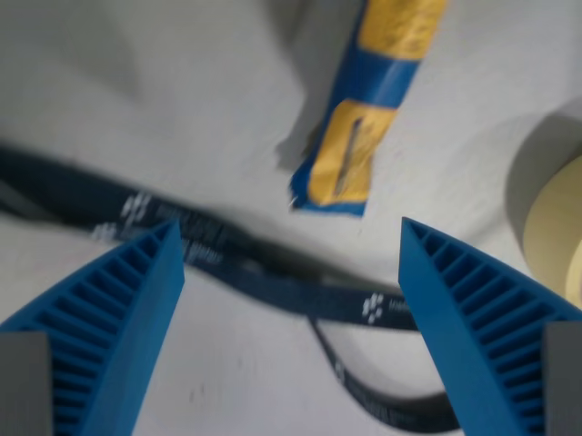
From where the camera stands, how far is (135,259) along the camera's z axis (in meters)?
0.129

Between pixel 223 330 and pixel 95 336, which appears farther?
pixel 223 330

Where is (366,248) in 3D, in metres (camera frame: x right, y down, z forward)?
(0.039, 0.013, 0.299)

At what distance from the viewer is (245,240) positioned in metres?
0.289

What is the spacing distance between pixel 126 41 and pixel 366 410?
0.234 m

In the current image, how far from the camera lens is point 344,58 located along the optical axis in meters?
0.243

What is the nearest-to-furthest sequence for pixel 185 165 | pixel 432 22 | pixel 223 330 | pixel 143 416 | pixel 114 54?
pixel 432 22 → pixel 114 54 → pixel 185 165 → pixel 223 330 → pixel 143 416

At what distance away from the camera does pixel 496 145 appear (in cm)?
27.9

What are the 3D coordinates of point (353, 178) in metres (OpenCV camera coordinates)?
(0.027, -0.021, 0.251)

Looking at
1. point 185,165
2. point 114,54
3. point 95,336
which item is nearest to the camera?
point 95,336

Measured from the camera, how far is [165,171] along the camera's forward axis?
0.918 feet

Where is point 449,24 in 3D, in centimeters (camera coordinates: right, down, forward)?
(7.2, -9.2, 25.5)

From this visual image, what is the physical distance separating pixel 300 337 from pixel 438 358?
197 mm

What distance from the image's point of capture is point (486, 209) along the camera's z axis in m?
0.293

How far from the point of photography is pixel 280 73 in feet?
0.859

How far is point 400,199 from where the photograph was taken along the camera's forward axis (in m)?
0.289

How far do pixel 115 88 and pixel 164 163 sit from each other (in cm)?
4.2

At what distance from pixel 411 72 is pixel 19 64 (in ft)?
0.589

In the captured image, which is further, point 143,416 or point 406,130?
point 143,416

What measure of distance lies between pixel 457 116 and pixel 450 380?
0.181m

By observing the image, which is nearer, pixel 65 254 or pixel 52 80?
pixel 52 80

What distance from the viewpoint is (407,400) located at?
339 mm

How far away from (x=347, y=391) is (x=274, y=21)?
203mm
